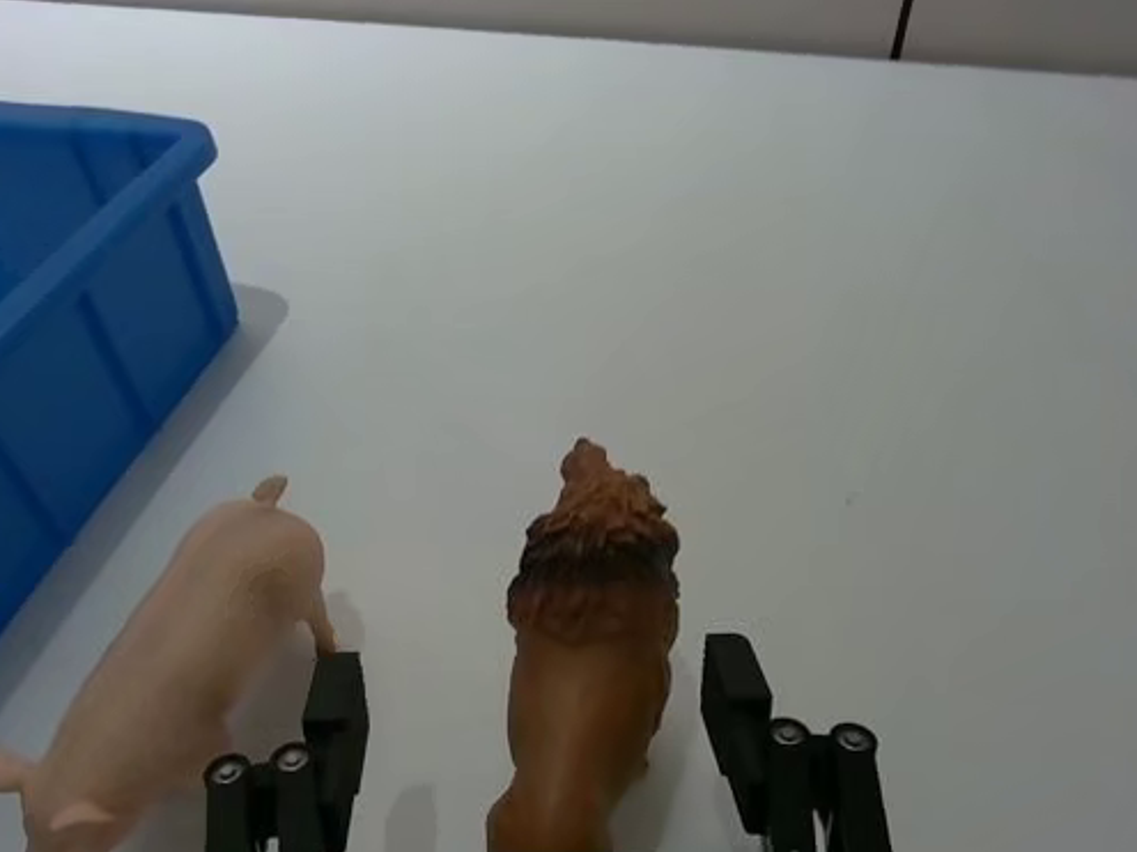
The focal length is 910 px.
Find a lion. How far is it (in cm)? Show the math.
Position in the image: (589, 602)
Endpoints: (515, 647), (669, 661)
Apparent size = √((669 - 515)² + (661 - 647)²) = 155 px
Physical size ≈ 2.8 cm
Distance from the camera = focal length · physical size / apparent size = 910 · 2.8 / 155 = 16.4 cm
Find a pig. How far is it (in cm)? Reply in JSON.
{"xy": [180, 685], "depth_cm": 17.8}
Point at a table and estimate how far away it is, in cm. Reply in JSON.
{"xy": [926, 281], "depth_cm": 31.7}
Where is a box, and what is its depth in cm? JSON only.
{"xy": [53, 324], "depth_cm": 23.6}
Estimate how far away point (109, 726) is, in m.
0.173
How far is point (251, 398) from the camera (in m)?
0.304
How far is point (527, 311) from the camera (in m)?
0.326
